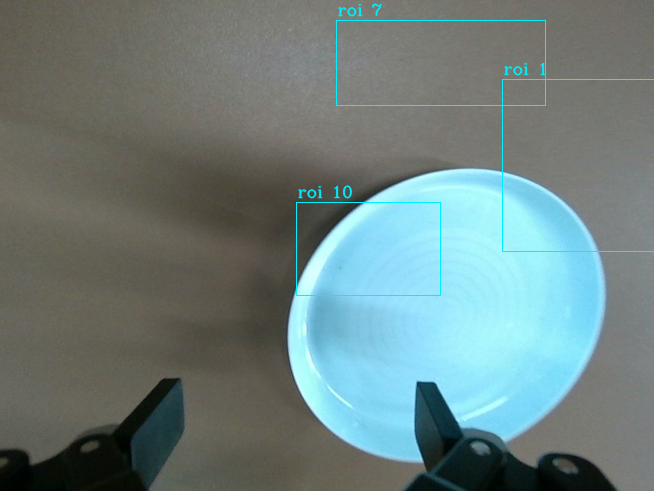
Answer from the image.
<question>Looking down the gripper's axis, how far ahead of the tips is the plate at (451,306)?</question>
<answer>~7.5 cm</answer>
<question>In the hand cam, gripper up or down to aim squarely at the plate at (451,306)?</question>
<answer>Up</answer>
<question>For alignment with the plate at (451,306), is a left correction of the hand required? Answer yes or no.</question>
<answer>No</answer>
